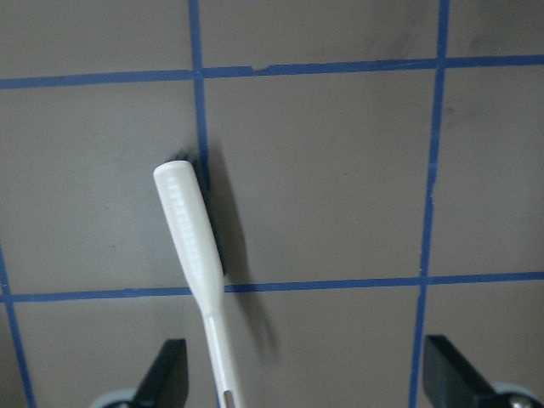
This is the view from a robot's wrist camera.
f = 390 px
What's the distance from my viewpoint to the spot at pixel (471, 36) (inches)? 15.4 in.
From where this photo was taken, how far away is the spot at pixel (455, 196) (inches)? 17.0 in.
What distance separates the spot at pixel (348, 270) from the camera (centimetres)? 45.3 cm.
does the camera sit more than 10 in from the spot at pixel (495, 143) Yes.
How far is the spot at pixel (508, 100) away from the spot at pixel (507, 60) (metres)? 0.040 m.
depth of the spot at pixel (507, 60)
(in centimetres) 39.8 cm.
